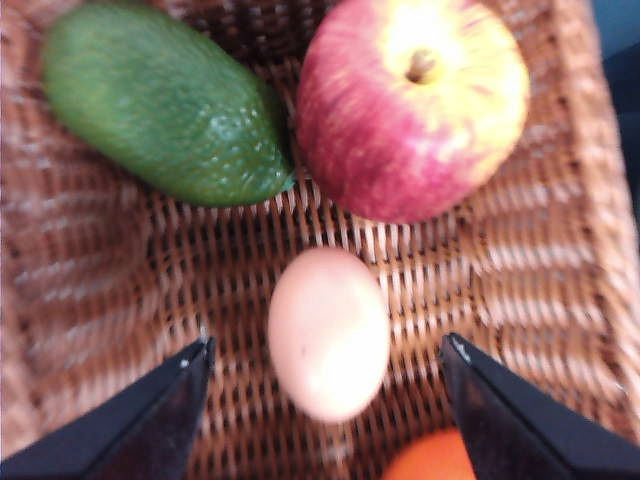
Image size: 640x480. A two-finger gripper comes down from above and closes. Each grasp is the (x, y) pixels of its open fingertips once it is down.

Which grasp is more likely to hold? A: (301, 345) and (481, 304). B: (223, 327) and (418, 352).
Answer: B

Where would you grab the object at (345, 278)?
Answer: [[241, 328], [406, 320]]

